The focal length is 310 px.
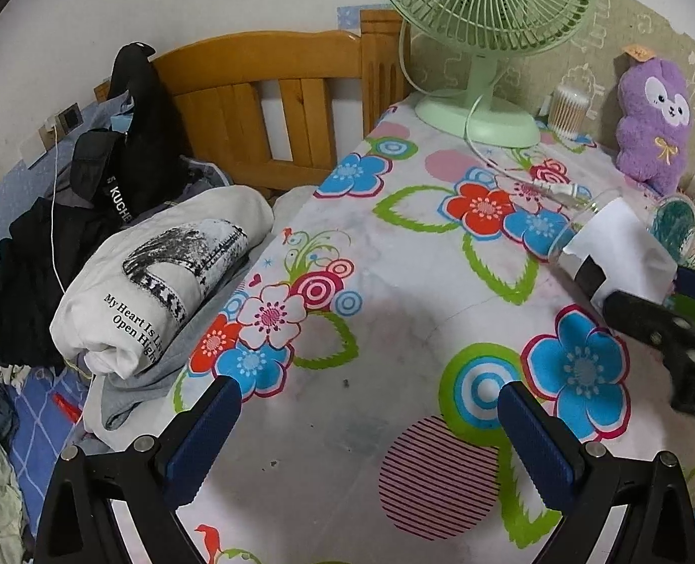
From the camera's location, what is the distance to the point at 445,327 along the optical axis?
6.44 inches

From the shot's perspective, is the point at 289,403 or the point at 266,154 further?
the point at 266,154

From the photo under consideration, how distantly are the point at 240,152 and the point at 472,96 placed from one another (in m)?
0.525

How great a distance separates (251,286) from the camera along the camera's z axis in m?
0.190

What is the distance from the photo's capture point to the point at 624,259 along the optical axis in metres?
0.119

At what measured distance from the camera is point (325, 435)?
0.432ft

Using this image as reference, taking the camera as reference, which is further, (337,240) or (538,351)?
(337,240)

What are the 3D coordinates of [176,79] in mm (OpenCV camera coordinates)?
(-403, -468, 516)

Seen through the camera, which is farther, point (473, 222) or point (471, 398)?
point (473, 222)

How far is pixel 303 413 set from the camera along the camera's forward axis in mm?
139

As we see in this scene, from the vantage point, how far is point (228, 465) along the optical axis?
122 mm

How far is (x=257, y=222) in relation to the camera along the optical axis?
46.0 cm

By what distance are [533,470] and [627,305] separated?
0.359 feet

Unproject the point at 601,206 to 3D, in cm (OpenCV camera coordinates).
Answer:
(26.0, -8.1, 23.2)

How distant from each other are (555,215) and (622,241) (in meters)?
0.109

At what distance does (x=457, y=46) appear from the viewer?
223 mm

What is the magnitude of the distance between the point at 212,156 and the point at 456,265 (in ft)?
2.320
